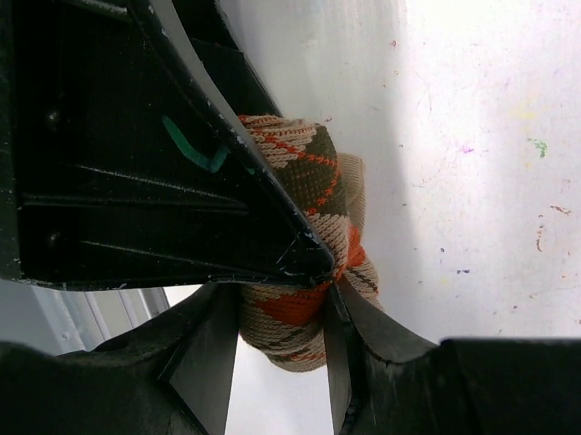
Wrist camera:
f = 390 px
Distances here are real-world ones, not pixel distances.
**Question:** What is the distance between the spot at (276, 186) and the spot at (96, 95), measured point to point? Use a full sentence.
**Answer:** In the real scene, the spot at (276, 186) and the spot at (96, 95) are separated by 4.4 centimeters, point to point.

**Question:** Report the depth value at the spot at (369, 198). Use a full sentence.
**Answer:** The estimated depth of the spot at (369, 198) from the camera is 19.8 centimeters.

**Question:** What's the camera's distance to the spot at (96, 95)? Use a full sentence.
**Answer:** The camera is separated from the spot at (96, 95) by 8.3 centimeters.

